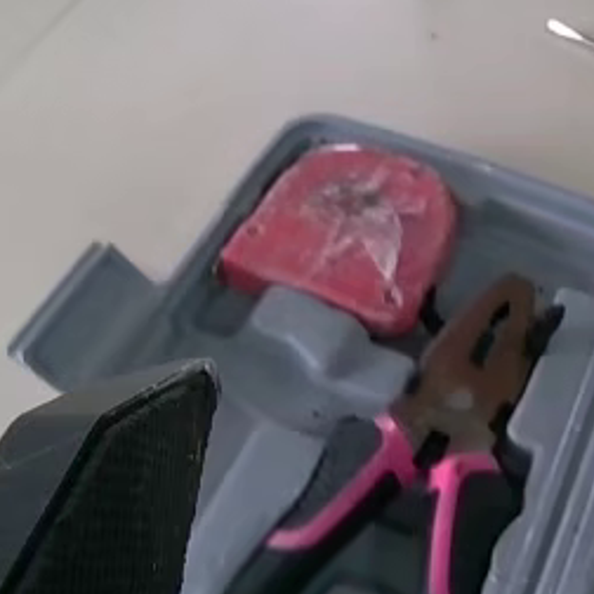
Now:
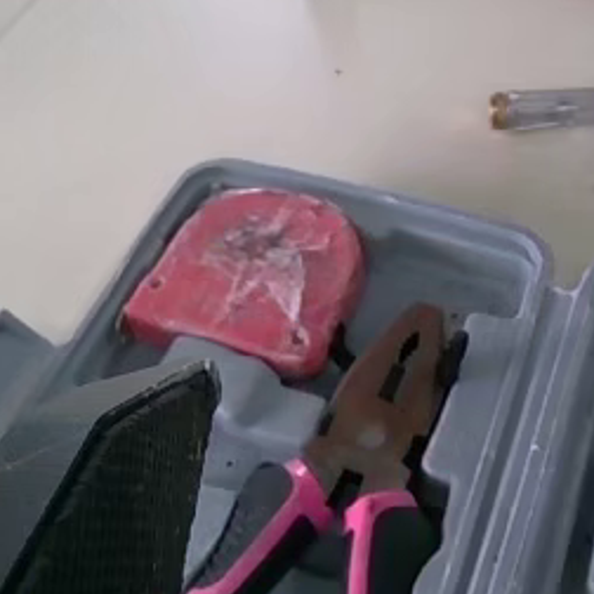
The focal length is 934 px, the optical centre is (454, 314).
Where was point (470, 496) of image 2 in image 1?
[553, 466]
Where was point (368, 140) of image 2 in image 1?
[462, 107]
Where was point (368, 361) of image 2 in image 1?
[458, 327]
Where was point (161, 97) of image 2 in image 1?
[259, 47]
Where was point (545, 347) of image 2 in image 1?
out of view
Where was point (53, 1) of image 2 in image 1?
out of view
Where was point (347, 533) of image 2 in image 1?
[432, 492]
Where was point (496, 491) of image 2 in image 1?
[579, 464]
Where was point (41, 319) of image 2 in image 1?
[142, 256]
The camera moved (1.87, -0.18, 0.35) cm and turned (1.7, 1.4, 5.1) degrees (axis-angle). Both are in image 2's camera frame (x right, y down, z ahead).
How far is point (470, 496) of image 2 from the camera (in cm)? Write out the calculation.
In image 1: (553, 466)
Lens distortion: small
With the camera's turn undone = (553, 466) rotated by (-1.7, -1.4, -5.1) degrees = (545, 486)
Disparity in x = 545 - 470 = 75 px
Pixels from centre = 545 - 454 = 91 px
Depth = (focal length · move right - pixels from centre · move ahead) / disparity = (934 · 1.87 - 91 · 0.35) / 75 = (1746.58 - 31.85) / 75 = 1714.73 / 75 = 22.9 cm
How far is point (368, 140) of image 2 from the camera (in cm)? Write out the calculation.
In image 1: (462, 107)
Lens distortion: small
With the camera's turn undone = (462, 107) rotated by (-1.7, -1.4, -5.1) degrees = (422, 137)
Disparity in x = 422 - 368 = 54 px
Pixels from centre = 422 - 454 = -32 px
Depth = (focal length · move right - pixels from centre · move ahead) / disparity = (934 · 1.87 - (-32) · 0.35) / 54 = (1746.58 - (-11.2)) / 54 = 1757.78 / 54 = 32.6 cm
